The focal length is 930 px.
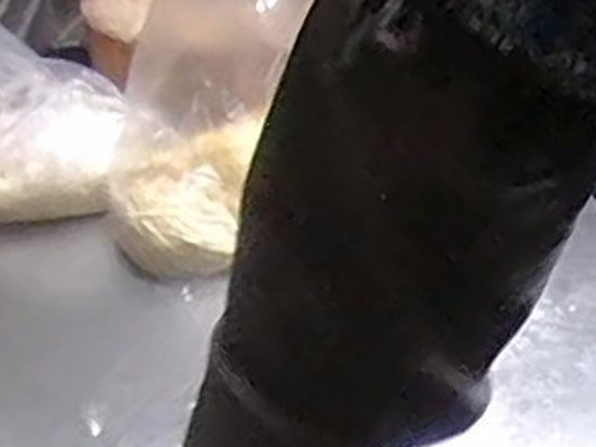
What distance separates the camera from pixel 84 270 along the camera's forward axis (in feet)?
2.722

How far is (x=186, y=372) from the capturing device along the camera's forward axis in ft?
2.238

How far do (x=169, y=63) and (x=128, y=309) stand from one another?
0.211 m

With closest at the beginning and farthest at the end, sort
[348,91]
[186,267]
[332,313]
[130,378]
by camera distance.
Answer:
[348,91], [332,313], [130,378], [186,267]

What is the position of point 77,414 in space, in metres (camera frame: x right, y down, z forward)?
(-0.160, 0.139, 0.658)

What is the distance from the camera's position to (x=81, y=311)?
0.790 m

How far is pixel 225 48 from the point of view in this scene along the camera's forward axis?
809mm

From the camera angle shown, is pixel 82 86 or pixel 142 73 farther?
pixel 82 86

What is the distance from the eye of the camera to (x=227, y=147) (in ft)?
2.667

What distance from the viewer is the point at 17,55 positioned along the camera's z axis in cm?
94.2

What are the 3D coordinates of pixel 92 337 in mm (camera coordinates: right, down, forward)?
(-169, 93, 748)

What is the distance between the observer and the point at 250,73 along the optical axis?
807mm

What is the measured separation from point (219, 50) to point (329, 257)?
1.609 feet

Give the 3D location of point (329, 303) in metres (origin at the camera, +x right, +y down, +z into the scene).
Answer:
(0.012, 0.031, 0.358)

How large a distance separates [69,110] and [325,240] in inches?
23.64

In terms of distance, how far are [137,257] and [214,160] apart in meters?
0.110

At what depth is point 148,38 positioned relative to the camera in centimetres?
77.8

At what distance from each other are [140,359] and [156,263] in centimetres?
10.9

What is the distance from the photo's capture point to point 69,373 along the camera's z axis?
0.706m

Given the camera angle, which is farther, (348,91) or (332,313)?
(332,313)

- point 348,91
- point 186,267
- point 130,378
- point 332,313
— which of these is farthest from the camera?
point 186,267

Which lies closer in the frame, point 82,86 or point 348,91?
point 348,91

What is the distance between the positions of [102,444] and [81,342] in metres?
0.131
